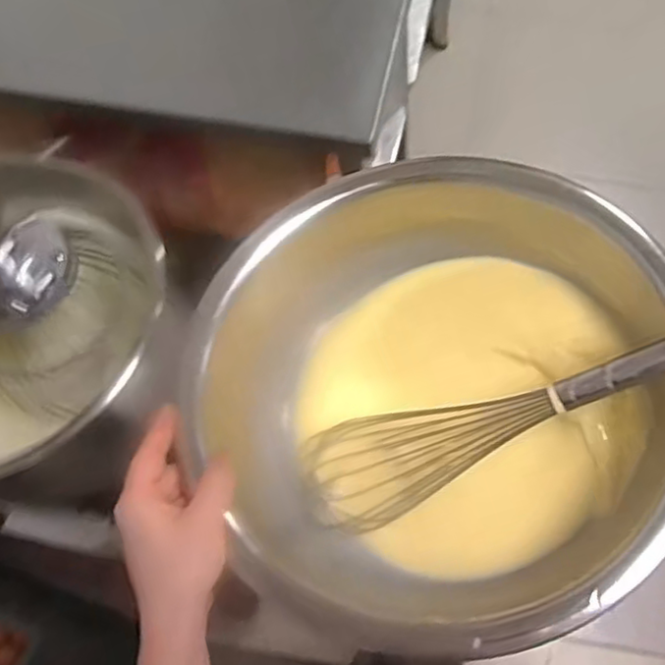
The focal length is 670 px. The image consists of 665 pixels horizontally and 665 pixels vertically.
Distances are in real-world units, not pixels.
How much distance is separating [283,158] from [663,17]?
1.510 metres

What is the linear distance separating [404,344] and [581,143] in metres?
1.646

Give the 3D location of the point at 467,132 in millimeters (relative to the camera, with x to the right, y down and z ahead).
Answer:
(426, -627, 2100)

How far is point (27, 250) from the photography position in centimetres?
74.9

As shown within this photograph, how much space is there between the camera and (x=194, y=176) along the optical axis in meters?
1.197

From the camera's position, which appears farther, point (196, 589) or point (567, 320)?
point (567, 320)

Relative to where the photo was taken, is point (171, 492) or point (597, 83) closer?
point (171, 492)

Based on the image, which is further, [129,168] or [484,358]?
[129,168]

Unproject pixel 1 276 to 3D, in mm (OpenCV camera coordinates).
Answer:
(-328, -55, 733)

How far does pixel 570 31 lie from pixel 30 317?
1861 mm

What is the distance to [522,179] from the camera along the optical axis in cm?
56.3

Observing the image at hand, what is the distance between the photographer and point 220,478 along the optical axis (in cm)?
48.2

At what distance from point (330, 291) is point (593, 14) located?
1.772m

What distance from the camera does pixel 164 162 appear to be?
3.850ft

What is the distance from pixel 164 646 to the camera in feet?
1.406

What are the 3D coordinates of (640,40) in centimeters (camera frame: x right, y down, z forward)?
(93.1, -88.2, 196.0)

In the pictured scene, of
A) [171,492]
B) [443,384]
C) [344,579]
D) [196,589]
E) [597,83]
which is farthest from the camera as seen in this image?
[597,83]

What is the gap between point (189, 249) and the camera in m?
1.216

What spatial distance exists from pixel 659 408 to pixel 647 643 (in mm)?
1109

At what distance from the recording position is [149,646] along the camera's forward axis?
42.9 cm

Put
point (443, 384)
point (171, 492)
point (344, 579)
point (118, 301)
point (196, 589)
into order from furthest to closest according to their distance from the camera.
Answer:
1. point (118, 301)
2. point (443, 384)
3. point (344, 579)
4. point (171, 492)
5. point (196, 589)

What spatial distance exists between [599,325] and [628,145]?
166.0cm

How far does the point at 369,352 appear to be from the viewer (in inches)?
24.98
